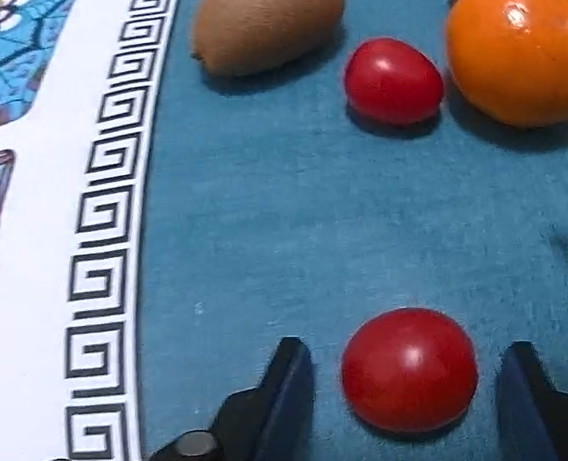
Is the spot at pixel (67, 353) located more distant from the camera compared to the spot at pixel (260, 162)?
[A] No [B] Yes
A
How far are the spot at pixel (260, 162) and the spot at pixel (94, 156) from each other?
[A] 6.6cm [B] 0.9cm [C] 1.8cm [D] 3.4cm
A
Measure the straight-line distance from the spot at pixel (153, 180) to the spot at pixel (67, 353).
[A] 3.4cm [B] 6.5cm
B
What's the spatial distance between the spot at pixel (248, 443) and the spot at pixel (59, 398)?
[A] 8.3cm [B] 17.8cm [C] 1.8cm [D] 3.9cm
A
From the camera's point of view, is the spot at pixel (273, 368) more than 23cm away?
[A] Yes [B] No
B
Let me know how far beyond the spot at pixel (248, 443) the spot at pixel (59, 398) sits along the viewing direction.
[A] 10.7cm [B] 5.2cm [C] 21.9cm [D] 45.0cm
B
